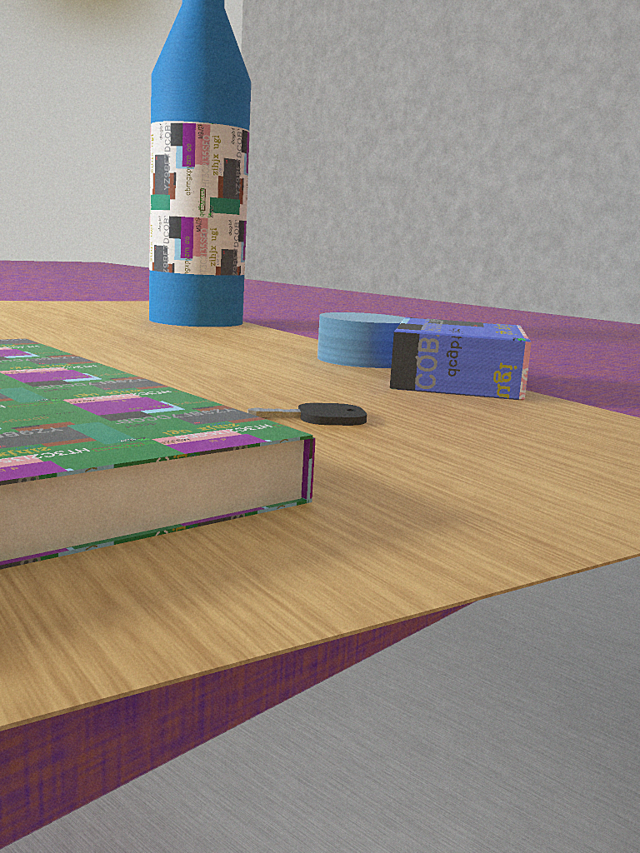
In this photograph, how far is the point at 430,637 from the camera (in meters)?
1.72

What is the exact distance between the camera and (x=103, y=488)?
19.4cm

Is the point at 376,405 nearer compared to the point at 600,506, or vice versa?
the point at 600,506

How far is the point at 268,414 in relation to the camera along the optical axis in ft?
1.11

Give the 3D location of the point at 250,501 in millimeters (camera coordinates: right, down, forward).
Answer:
(-19, 21, 224)

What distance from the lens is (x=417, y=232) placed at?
4.52 meters

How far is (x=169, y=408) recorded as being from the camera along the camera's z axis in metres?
0.25

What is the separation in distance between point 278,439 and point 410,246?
4492mm

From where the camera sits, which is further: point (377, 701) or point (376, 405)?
point (377, 701)

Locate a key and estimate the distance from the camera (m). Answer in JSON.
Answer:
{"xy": [318, 413], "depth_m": 0.337}

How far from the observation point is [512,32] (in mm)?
3932

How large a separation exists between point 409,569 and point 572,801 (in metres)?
1.22

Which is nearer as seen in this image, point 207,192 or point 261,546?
point 261,546

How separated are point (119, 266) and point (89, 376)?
1.22 m

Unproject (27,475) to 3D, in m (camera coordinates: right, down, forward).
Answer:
(-0.064, 0.011, 0.180)

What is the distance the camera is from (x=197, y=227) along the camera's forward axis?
2.037 feet

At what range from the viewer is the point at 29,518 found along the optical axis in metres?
0.18

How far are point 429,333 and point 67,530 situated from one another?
25.8 cm
